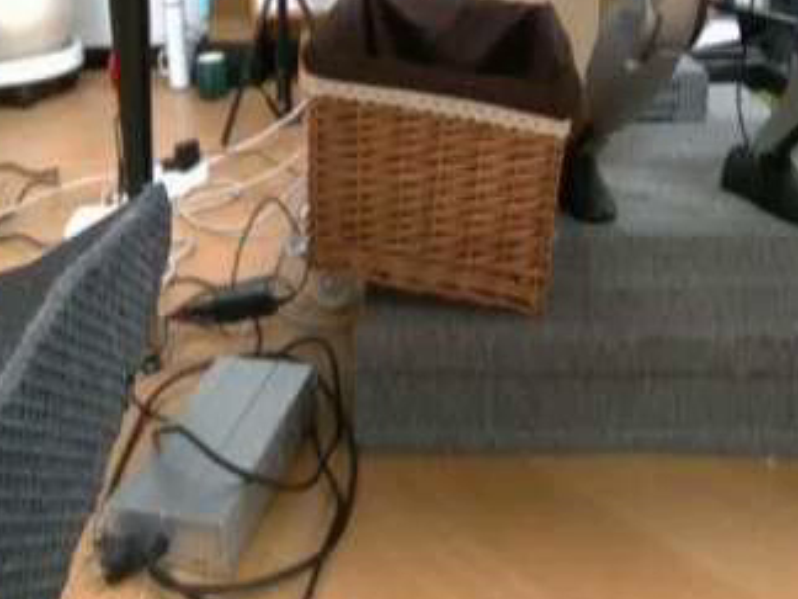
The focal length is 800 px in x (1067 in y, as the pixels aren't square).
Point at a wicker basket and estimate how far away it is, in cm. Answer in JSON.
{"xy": [432, 191], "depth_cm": 92.2}
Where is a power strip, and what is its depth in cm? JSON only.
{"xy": [252, 405], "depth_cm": 92.8}
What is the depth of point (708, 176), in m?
1.318
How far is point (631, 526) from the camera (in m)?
0.829
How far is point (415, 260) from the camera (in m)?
0.948
